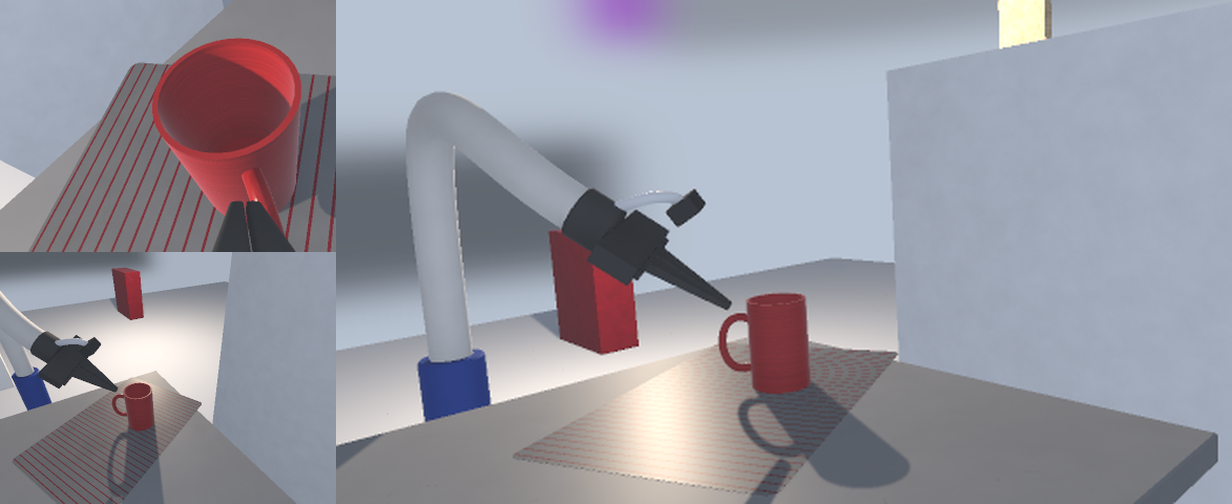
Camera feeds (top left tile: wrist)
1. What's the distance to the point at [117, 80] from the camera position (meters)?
About 0.721 m.
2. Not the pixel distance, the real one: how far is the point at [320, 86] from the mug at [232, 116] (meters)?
Around 0.096 m, point to point.
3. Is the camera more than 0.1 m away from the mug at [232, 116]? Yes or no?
yes
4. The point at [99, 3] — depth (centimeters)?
The point at [99, 3] sits about 60.1 cm away.
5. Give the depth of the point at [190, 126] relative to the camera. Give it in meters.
It's 0.187 m away.
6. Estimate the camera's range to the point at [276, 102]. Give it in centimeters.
Estimated at 16.9 cm.
